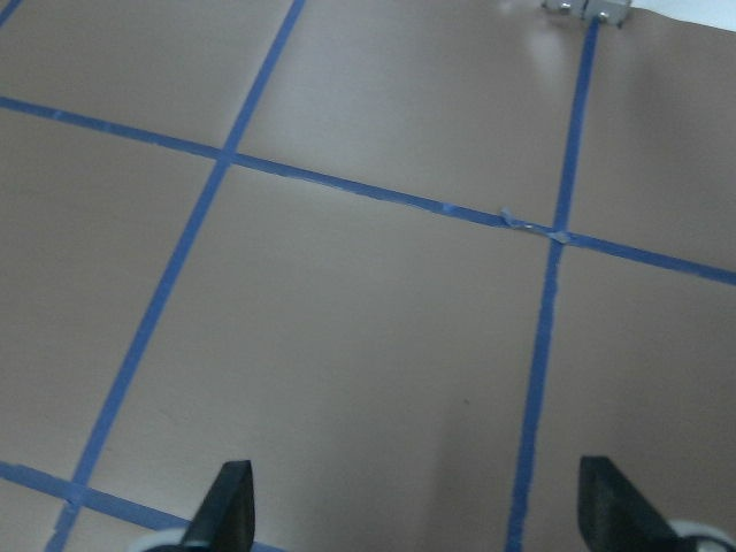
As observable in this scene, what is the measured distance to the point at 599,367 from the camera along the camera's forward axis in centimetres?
33.1

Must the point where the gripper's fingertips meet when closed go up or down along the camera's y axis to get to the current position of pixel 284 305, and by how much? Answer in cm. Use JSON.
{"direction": "up", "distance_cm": 4.0}

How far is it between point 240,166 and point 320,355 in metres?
0.158

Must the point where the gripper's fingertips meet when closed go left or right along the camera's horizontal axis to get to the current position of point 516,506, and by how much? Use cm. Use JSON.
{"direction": "right", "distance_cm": 6.9}

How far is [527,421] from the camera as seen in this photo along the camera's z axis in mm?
318

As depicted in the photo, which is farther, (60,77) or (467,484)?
(60,77)

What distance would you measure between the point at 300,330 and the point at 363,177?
12.3 cm

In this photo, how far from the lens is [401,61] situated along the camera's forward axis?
43.4 cm

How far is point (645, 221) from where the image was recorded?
373 mm

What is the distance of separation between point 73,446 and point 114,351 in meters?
0.060

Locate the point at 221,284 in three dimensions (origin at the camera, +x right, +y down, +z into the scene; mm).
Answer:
(-100, 4, 356)

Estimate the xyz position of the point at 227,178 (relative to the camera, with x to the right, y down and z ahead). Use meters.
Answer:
(-0.105, -0.073, 0.389)

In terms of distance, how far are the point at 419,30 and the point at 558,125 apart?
0.471ft

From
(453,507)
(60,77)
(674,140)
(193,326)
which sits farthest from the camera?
(60,77)

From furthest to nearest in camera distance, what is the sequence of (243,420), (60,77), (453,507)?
(60,77) > (243,420) > (453,507)

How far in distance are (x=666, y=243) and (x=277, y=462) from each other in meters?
0.294

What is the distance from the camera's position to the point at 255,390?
327 mm

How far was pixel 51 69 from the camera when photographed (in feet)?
1.421

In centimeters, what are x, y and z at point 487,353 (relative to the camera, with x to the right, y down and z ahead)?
(7.3, 4.7, 33.5)

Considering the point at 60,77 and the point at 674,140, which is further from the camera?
the point at 60,77

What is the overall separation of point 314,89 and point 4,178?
240mm

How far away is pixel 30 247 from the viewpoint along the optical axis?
0.368m

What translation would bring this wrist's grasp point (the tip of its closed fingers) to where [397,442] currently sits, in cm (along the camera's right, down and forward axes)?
(0.3, 3.9, 15.4)

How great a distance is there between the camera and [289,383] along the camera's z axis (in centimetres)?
32.8

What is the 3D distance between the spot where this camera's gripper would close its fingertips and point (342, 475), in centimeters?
16.0

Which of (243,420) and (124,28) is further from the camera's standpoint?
(124,28)

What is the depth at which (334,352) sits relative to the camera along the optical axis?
1.102 ft
